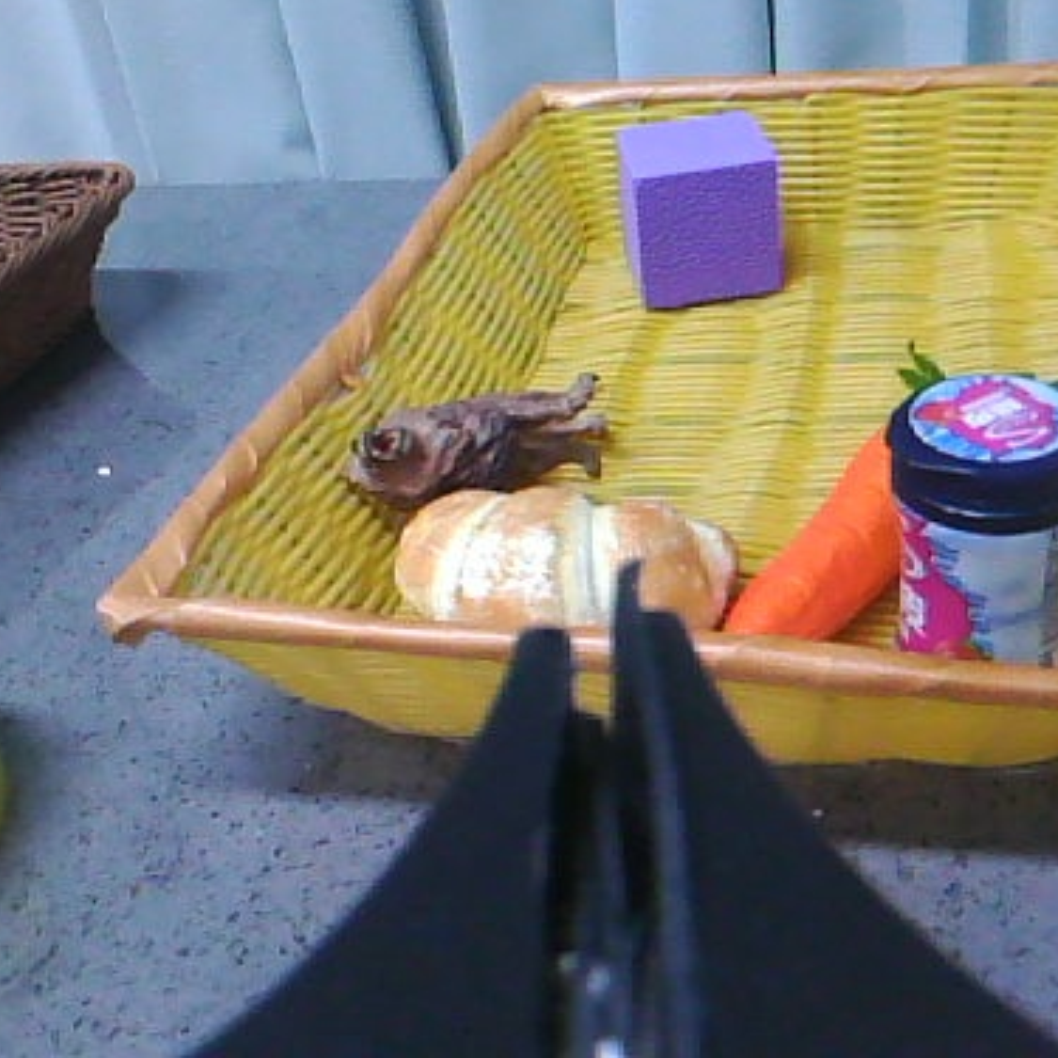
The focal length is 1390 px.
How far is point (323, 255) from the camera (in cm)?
73.5
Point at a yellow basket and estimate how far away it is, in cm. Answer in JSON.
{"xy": [813, 678], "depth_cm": 30.4}
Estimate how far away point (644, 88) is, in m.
0.642
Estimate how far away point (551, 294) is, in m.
0.605
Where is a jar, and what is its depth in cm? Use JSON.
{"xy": [988, 517], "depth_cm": 32.6}
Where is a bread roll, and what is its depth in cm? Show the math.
Location: (562, 560)
Endpoints: (393, 560), (737, 560)
Size in the image = 737 - 393 = 344 px
True size ≈ 9.6 cm
Distance = focal length × true size / size in the image = 1390 × 9.6 / 344 = 38.8 cm
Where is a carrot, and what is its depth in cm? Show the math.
Location: (819, 540)
Endpoints: (801, 527), (880, 595)
Size in the image = √((880 - 801)² + (595 - 527)²) = 104 px
True size ≈ 2.8 cm
Distance = focal length × true size / size in the image = 1390 × 2.8 / 104 = 37.4 cm
